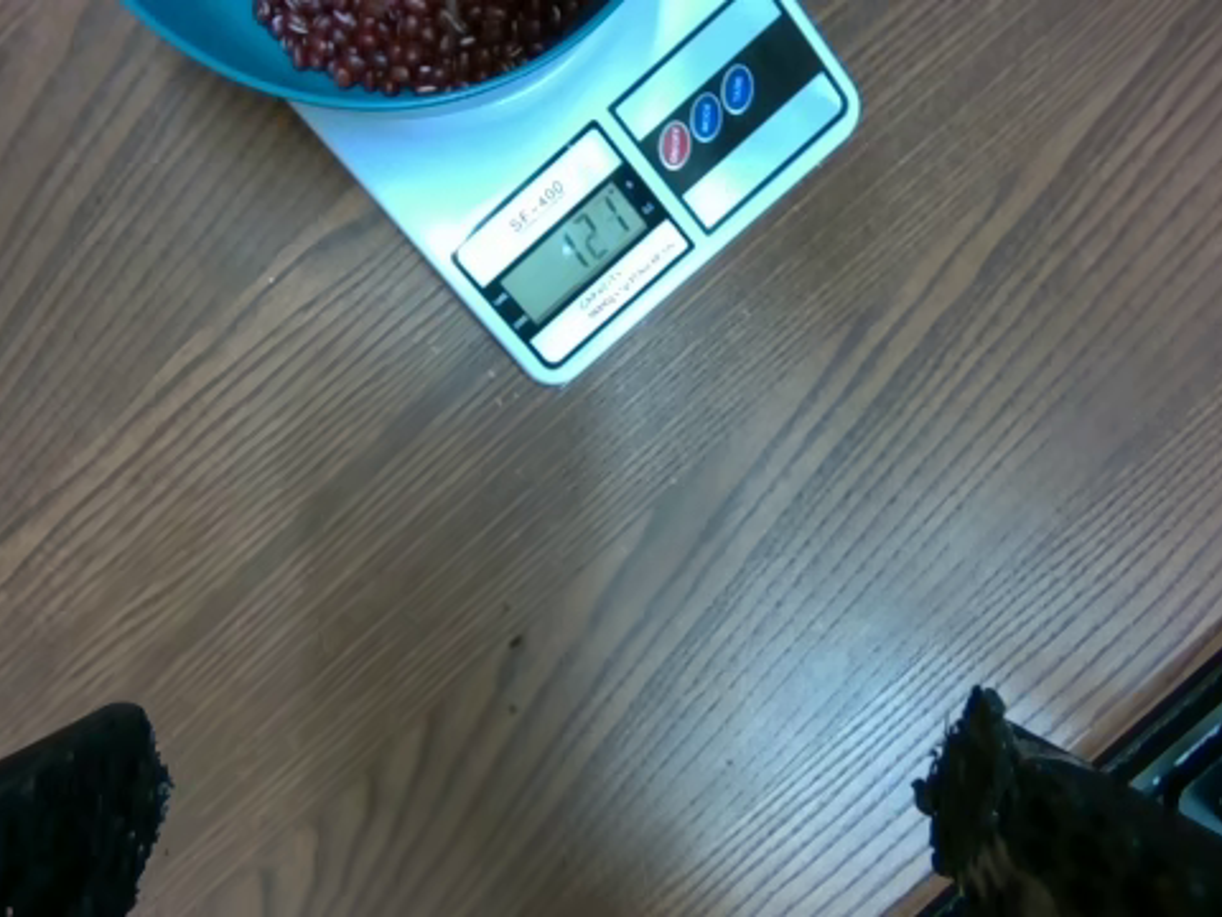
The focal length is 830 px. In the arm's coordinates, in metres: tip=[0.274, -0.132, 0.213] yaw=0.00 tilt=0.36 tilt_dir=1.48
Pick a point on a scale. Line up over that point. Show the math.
Scale: at (571, 182)
Where the gripper would land: (543, 492)
Gap right in the image ≈ 0.009 m
Gap up in the image ≈ 0.110 m
Image right, in the arm's axes = (cos(yaw), sin(yaw)) = (cos(0.00), sin(0.00)) = (1.000, 0.000)
Image up, in the arm's axes = (-sin(yaw), cos(yaw)) = (0.000, 1.000)
Move = gap right · image right + gap up · image up = 0.009 · (1.000, 0.000) + 0.110 · (0.000, 1.000) = (0.009, 0.110) m
New position = tip + move = (0.274, -0.132) + (0.009, 0.110) = (0.283, -0.022) m
Distance to move = √(0.009² + 0.110²) = 0.110 m
Lined up already (within 0.02 m)? 0.110 ≥ 0.02, so no
